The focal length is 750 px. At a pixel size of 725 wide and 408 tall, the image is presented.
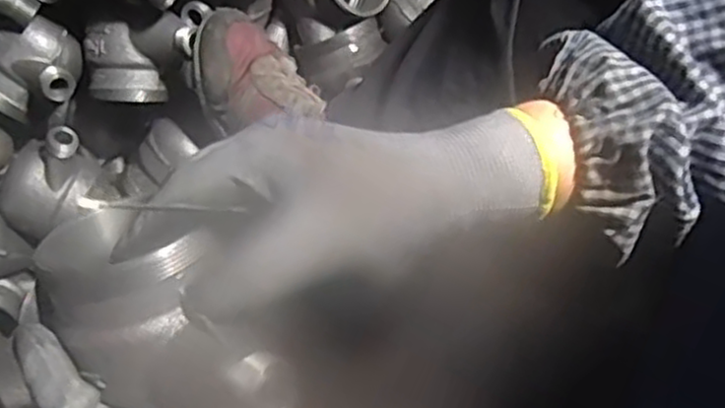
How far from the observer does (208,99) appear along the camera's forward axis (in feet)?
1.869

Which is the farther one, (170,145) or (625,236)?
(170,145)

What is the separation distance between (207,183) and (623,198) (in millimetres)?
166

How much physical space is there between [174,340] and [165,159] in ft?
1.127

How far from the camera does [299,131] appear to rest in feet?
0.969

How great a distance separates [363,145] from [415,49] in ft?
0.782

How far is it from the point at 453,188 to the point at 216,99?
1.018 feet

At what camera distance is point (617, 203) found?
0.310 m

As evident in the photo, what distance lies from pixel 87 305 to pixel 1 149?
381 millimetres

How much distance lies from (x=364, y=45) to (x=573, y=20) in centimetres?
24.3

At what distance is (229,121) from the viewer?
568 mm

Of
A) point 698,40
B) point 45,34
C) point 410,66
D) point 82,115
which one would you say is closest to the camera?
point 698,40

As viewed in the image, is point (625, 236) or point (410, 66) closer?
point (625, 236)

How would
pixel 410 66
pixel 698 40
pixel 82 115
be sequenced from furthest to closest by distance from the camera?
pixel 82 115
pixel 410 66
pixel 698 40

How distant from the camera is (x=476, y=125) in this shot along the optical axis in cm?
31.4

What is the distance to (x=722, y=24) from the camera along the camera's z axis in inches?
12.60

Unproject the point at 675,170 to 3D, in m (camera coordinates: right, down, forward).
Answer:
(0.123, -0.013, 0.305)

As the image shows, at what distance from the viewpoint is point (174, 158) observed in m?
0.610

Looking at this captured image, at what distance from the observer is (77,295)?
0.292 m

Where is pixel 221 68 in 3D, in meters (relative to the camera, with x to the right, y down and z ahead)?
(-0.107, -0.102, 0.561)

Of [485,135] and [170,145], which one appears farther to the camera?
[170,145]

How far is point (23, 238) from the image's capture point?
0.639 m

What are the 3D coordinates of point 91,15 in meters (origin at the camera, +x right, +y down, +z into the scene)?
(-0.219, -0.152, 0.592)
